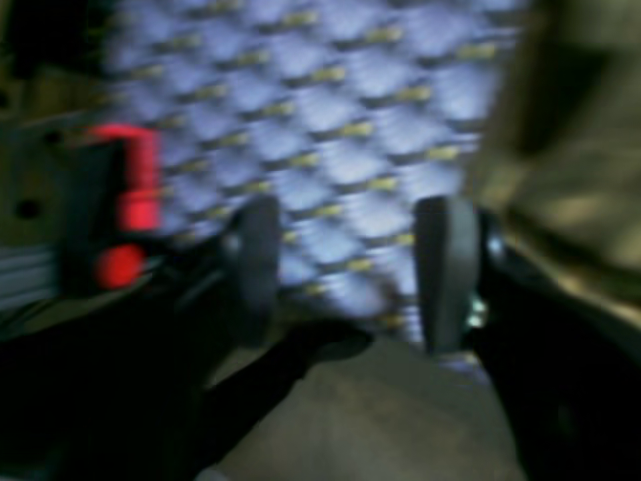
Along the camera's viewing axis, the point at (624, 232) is 12 centimetres out.
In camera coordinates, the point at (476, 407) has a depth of 90 centimetres.
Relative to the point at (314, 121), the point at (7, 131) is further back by 120 centimetres.
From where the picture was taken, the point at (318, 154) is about 16 centimetres away.
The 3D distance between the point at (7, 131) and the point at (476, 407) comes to 176 centimetres.
